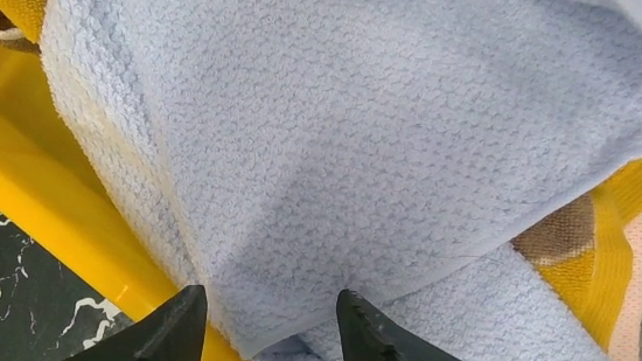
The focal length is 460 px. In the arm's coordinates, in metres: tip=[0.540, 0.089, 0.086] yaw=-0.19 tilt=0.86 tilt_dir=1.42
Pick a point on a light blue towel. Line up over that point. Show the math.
Light blue towel: at (307, 130)
Going straight down, the gripper lands at: (272, 302)
Error right in the picture ≈ 0.011 m
Error up in the picture ≈ 0.057 m
Picture right, in the arm's axes = (cos(yaw), sin(yaw)) = (cos(-0.19), sin(-0.19)) = (0.982, -0.189)
Picture up, in the arm's axes = (-sin(yaw), cos(yaw)) = (0.189, 0.982)
Move = error right × picture right + error up × picture up = 0.011 × (0.982, -0.189) + 0.057 × (0.189, 0.982) = (0.022, 0.054) m
Goal = tip + move = (0.540, 0.089) + (0.022, 0.054) = (0.562, 0.143) m
Length of the move = √(0.022² + 0.054²) = 0.058 m
Lined up before the move (within 0.02 m)? 0.058 ≥ 0.02, so no
